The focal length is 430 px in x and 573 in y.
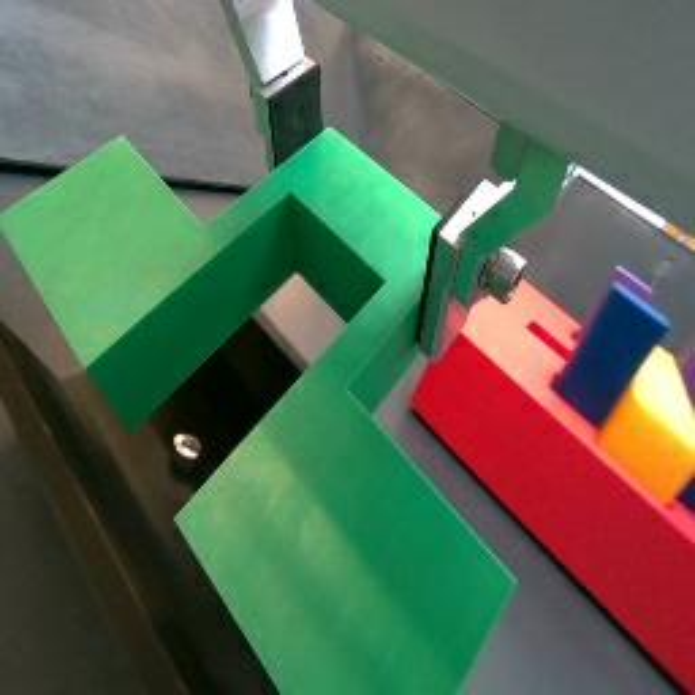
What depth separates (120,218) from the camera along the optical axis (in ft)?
0.435

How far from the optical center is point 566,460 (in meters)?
0.228

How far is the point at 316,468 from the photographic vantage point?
99 millimetres

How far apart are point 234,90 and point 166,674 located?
0.394 m

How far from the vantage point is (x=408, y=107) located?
0.565 m

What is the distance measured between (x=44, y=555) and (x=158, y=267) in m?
0.074

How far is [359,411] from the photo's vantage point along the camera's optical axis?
106 mm

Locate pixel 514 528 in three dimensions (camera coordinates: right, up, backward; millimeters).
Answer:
(102, -79, -245)

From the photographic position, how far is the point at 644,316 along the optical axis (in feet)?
0.741

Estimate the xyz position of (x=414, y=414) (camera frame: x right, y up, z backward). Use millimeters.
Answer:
(49, -33, -278)

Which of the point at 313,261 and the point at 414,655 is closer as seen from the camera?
the point at 414,655

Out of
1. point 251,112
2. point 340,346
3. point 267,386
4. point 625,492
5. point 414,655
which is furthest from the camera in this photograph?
point 251,112

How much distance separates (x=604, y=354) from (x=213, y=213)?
287 millimetres

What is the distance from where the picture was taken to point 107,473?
0.468 ft

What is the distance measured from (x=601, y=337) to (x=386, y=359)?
0.178 m

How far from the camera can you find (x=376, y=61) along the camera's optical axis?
1.906 ft

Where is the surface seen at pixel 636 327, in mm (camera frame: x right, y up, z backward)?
(162, 8, -229)

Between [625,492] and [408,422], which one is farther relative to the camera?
[408,422]

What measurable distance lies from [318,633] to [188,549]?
7.5 cm

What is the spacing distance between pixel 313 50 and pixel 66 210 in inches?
17.80

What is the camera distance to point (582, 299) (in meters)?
0.486

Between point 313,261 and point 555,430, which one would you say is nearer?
point 313,261

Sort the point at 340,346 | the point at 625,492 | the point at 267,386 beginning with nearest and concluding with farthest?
the point at 340,346 < the point at 267,386 < the point at 625,492
